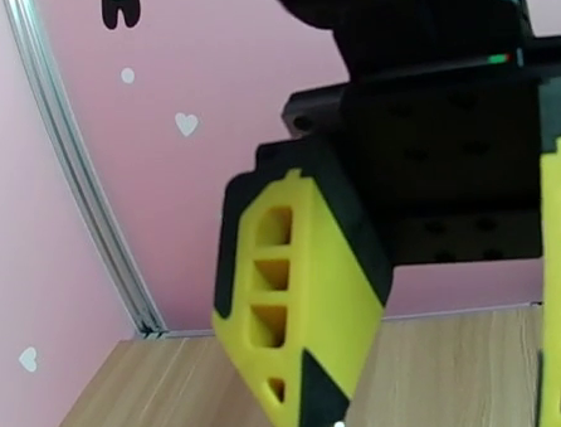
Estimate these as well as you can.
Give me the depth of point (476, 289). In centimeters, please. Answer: 70.5 cm
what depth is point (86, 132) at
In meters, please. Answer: 0.812 m
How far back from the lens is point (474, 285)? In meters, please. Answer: 0.704 m
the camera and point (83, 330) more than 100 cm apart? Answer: No
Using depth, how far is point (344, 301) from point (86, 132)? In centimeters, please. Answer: 77.5 cm
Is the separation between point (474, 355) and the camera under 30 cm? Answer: No
